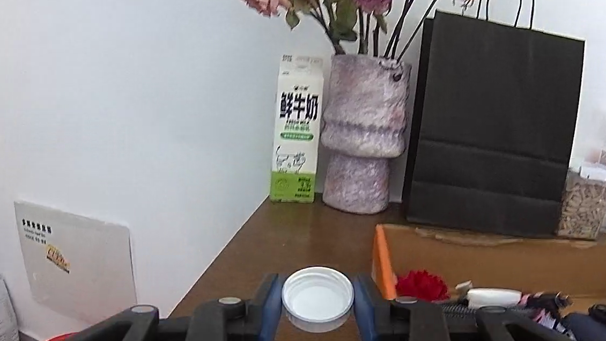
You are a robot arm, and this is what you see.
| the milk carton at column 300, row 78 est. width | 0.07 metres |
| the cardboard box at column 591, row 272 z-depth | 0.39 metres |
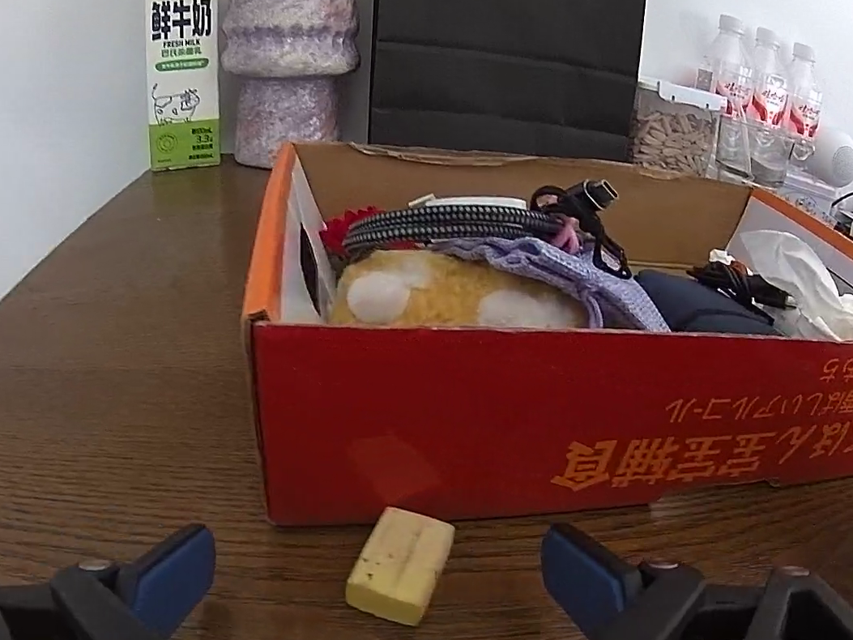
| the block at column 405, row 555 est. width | 0.02 metres |
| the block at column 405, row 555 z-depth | 0.16 metres |
